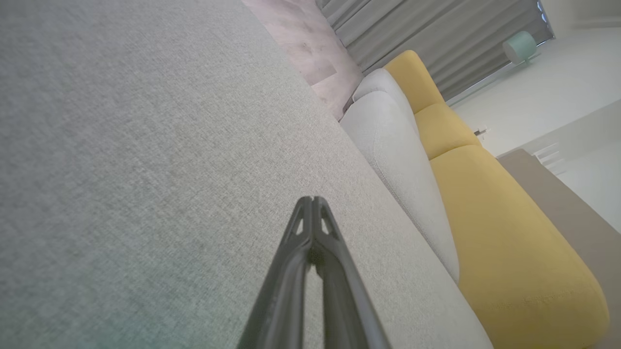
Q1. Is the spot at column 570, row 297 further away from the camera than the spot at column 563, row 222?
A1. no

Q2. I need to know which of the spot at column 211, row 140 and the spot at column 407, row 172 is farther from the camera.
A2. the spot at column 407, row 172

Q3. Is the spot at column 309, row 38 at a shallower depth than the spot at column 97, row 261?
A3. no

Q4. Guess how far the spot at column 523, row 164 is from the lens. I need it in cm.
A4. 147.1 cm

